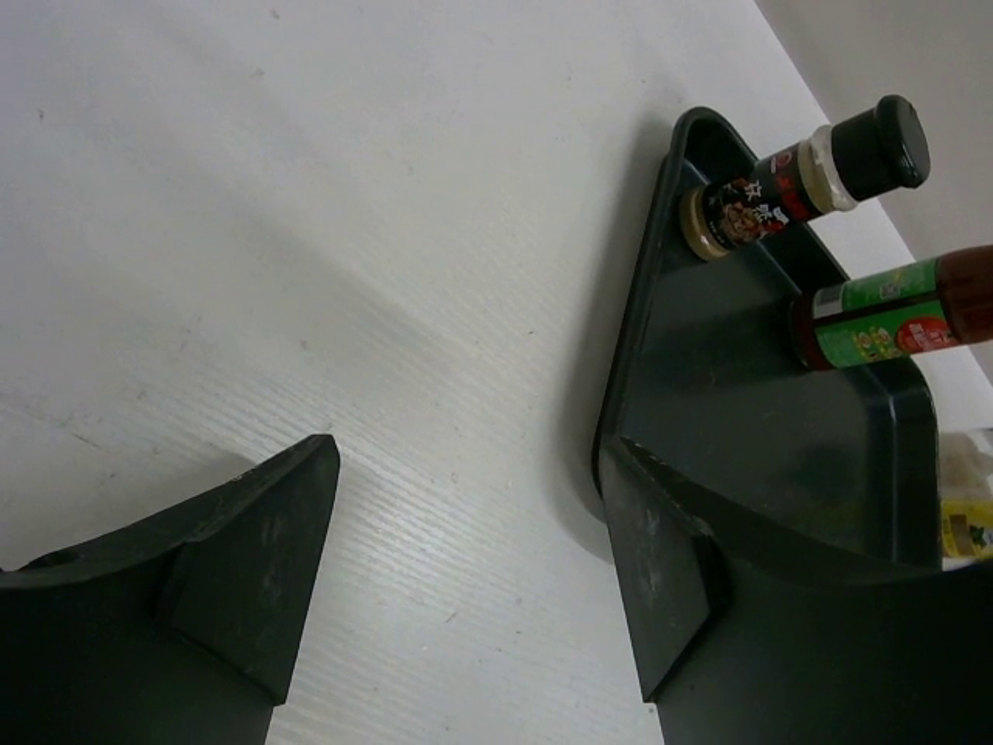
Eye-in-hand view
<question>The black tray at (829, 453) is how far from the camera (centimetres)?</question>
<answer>~39.1 cm</answer>
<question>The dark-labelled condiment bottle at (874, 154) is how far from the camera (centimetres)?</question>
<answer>~25.2 cm</answer>
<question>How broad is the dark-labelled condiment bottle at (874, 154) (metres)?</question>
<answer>~0.035 m</answer>
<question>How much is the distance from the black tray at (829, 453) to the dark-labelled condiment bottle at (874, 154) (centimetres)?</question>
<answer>~20.8 cm</answer>
